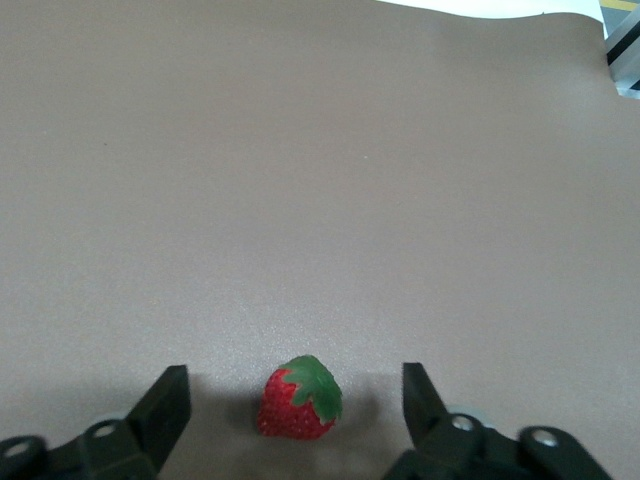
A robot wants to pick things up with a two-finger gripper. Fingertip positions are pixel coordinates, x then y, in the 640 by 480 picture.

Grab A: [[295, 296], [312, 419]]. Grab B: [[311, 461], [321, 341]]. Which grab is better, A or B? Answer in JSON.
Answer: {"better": "B", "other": "finger_hits_object"}

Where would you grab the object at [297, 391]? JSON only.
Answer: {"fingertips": [[292, 335], [304, 468]]}

